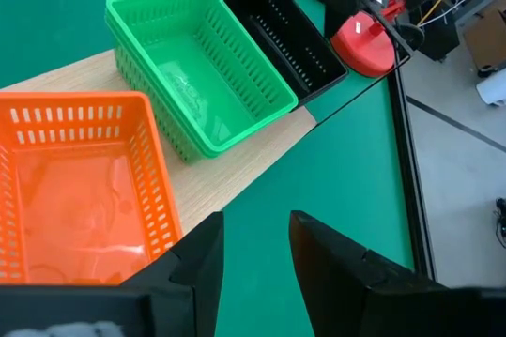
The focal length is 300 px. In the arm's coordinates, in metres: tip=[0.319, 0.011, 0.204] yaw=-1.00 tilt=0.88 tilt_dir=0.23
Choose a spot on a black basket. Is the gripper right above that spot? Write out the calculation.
Black basket: pixel (291, 41)
Going straight down, the gripper lands at: (158, 279)
Gap right in the picture ≈ 0.118 m
Gap up in the picture ≈ 0.267 m
Picture right, in the arm's axes = (cos(yaw), sin(yaw)) = (cos(-1.00), sin(-1.00)) = (0.540, -0.841)
Picture up, in the arm's axes = (-sin(yaw), cos(yaw)) = (0.841, 0.540)
Move = gap right × picture right + gap up × picture up = 0.118 × (0.540, -0.841) + 0.267 × (0.841, 0.540) = (0.288, 0.045) m
New position = tip + move = (0.319, 0.011) + (0.288, 0.045) = (0.607, 0.056) m
Distance to move = √(0.288² + 0.045²) = 0.291 m
Lined up (within 0.02 m)? 0.291 ≥ 0.02, so no
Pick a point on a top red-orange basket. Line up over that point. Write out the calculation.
Top red-orange basket: pixel (78, 220)
Going straight down, the gripper lands at: (158, 279)
Gap right in the picture ≈ -0.072 m
Gap up in the picture ≈ 0.037 m
Picture right, in the arm's axes = (cos(yaw), sin(yaw)) = (cos(-1.00), sin(-1.00)) = (0.540, -0.841)
Picture up, in the arm's axes = (-sin(yaw), cos(yaw)) = (0.841, 0.540)
Move = gap right × picture right + gap up × picture up = -0.072 × (0.540, -0.841) + 0.037 × (0.841, 0.540) = (-0.008, 0.081) m
New position = tip + move = (0.319, 0.011) + (-0.008, 0.081) = (0.311, 0.092) m
Distance to move = √((-0.008)² + 0.081²) = 0.081 m
Already lined up (within 0.02 m)? 0.081 ≥ 0.02, so no
